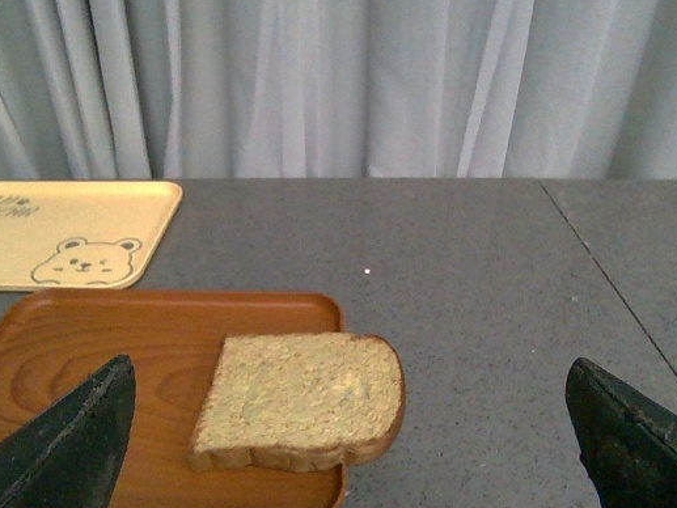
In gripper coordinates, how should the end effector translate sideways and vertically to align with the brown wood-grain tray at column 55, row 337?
23.2 centimeters to the left, 22.3 centimeters down
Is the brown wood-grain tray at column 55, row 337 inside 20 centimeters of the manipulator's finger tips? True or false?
False
